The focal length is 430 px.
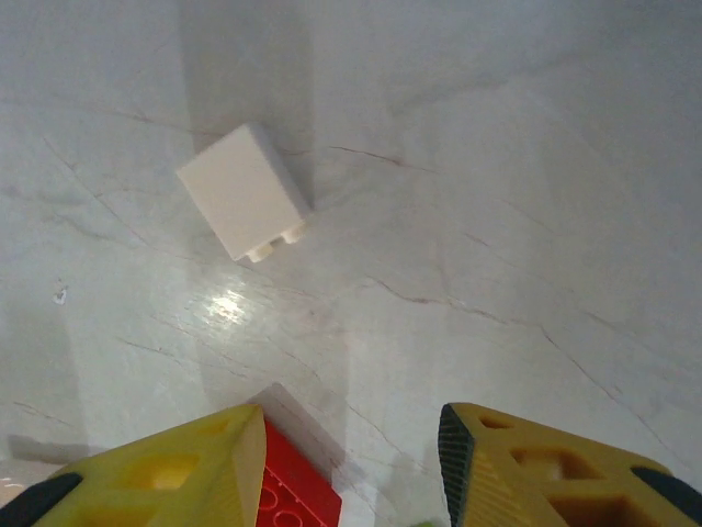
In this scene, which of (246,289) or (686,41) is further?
(246,289)

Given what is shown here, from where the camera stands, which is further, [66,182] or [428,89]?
[66,182]

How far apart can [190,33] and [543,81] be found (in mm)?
122

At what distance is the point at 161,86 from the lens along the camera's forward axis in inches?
6.18

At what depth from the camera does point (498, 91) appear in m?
0.143

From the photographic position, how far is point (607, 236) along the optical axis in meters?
0.152

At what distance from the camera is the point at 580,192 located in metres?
0.149

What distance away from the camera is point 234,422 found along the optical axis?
0.081m

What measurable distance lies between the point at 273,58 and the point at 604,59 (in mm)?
108

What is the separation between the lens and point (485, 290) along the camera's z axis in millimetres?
164

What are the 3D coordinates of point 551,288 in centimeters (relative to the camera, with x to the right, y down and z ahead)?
(7.7, 0.9, 16.1)

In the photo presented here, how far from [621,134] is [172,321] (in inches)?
7.33

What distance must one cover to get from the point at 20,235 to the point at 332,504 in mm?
183

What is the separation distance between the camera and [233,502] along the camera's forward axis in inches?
2.76

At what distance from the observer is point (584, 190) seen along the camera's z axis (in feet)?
0.487

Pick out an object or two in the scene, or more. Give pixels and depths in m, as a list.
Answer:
- small white brick (240,192): 0.149 m
- red brick (290,490): 0.180 m

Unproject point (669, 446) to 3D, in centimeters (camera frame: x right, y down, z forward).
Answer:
(13.2, 7.4, 17.4)

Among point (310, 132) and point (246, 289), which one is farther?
point (246, 289)
